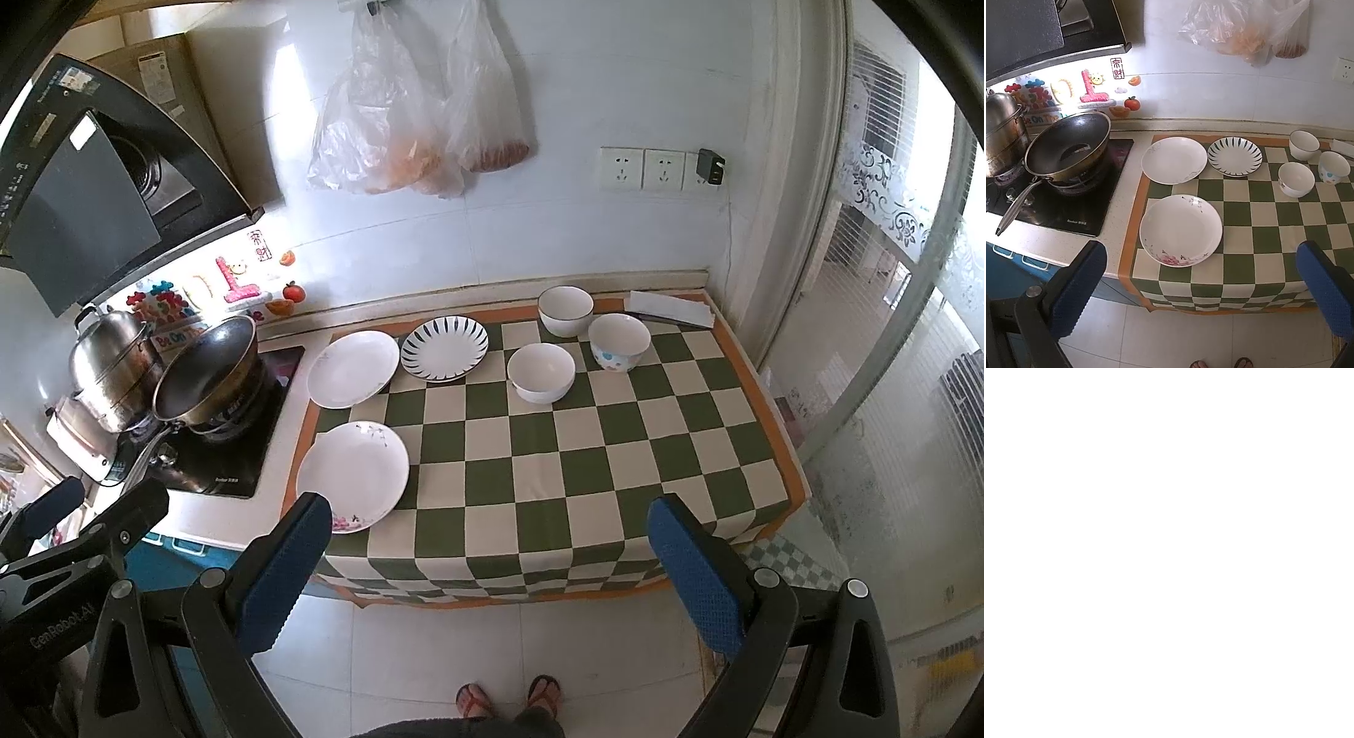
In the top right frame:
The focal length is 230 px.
the plain white plate at [1174, 160] width, estimated (centimeters)	20.2
range to the green checkered cloth at [1312, 227] (centimeters)	55.7
nearer the camera, the rimmed white bowl at [1304, 145] or the plain white bowl at [1296, 179]	plain white bowl
the striped plate at [1235, 156] width, estimated (centimeters)	17.4
the dotted bowl at [1334, 167] distance from the plain white bowl at [1296, 179] (centimeters)	15.9
